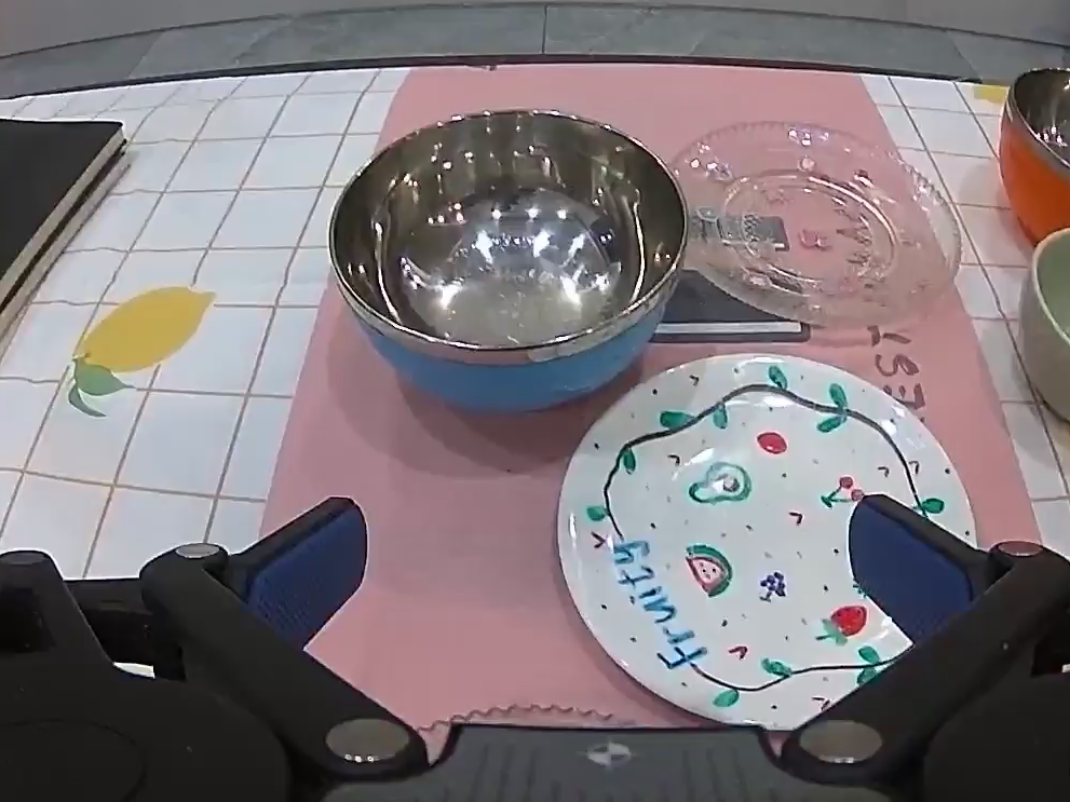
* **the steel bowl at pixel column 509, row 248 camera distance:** 32.6 cm
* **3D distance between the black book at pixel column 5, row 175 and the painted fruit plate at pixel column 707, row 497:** 43.1 cm
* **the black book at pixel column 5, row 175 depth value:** 37.7 cm
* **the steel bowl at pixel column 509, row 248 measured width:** 12.3 cm
